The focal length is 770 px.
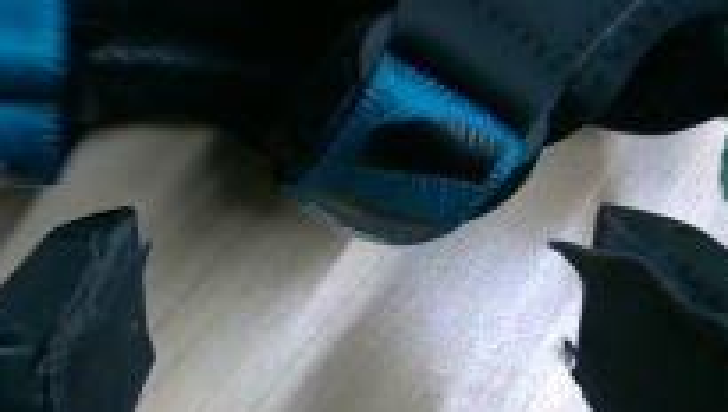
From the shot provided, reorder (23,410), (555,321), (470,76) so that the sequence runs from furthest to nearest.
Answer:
(555,321) → (470,76) → (23,410)

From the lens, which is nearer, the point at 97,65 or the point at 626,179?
the point at 97,65

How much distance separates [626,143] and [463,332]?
0.05 meters

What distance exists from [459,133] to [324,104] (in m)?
0.02

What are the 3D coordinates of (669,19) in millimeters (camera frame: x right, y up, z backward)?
(37, 23, -100)

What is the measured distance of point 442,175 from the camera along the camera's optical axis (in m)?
0.10

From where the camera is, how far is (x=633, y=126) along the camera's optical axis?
14.4 cm

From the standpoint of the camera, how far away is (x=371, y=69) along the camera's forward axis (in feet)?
0.29

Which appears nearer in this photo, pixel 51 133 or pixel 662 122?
pixel 51 133

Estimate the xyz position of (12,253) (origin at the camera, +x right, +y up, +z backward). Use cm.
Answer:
(-6.0, -0.8, -12.9)

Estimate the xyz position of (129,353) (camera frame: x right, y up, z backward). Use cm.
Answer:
(-3.0, -1.9, -9.5)

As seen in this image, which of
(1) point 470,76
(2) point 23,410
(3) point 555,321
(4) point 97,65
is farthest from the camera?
(3) point 555,321

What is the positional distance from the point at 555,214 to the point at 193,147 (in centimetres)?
7.0

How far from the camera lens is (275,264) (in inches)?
5.42

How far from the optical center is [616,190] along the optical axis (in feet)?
0.51

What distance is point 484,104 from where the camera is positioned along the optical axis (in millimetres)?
92

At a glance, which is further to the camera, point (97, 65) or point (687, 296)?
point (97, 65)

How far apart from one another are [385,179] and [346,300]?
0.145 feet

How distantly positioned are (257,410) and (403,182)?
0.178ft

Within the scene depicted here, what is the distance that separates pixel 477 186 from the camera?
0.320ft

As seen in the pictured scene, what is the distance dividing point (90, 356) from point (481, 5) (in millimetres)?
58

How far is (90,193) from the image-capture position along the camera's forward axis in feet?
0.44

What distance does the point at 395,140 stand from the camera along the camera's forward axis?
0.309ft
